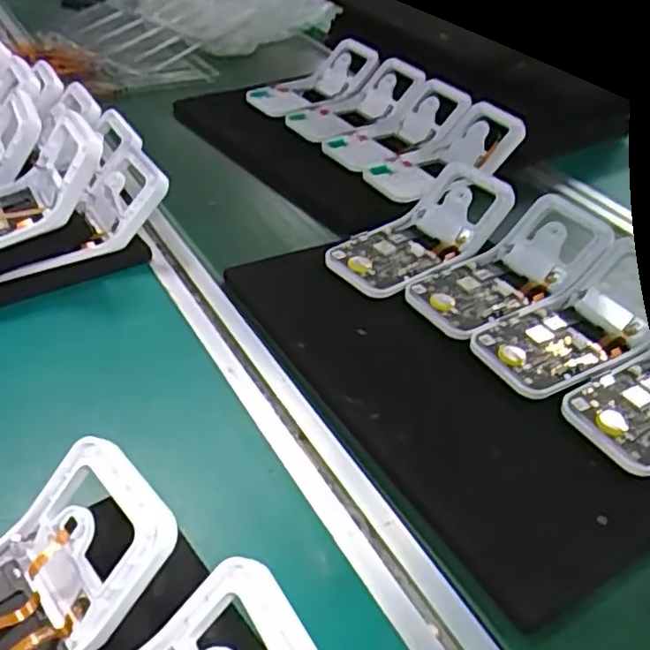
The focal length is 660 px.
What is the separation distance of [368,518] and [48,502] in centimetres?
17.4

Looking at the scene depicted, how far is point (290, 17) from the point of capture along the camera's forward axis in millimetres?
1086

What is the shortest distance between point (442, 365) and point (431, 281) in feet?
0.297

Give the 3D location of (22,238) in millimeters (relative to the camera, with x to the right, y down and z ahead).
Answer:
(-229, -66, 499)

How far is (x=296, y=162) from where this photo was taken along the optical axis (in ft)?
2.483

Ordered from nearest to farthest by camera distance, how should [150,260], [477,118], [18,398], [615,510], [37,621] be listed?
[37,621]
[615,510]
[18,398]
[150,260]
[477,118]

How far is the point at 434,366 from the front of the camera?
478 mm

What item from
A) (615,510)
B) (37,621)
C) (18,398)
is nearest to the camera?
(37,621)

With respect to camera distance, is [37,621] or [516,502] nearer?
[37,621]

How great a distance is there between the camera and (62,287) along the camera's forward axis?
531mm

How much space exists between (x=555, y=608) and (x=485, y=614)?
0.038 metres

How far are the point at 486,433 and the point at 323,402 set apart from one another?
10.8 centimetres

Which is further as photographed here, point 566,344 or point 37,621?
point 566,344

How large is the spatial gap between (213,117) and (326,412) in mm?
578

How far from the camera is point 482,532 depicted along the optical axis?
1.228 ft

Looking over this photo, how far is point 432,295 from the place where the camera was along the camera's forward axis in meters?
0.525

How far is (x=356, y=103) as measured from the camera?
2.837ft

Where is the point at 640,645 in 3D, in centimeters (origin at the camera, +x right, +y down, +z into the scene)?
(16.1, 16.3, 33.6)

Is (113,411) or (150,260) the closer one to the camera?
(113,411)

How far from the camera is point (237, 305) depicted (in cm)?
52.2

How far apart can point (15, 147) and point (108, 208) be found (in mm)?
86

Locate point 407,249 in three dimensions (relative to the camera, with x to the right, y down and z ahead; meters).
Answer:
(0.072, -0.066, 0.574)

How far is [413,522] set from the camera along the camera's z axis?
378mm
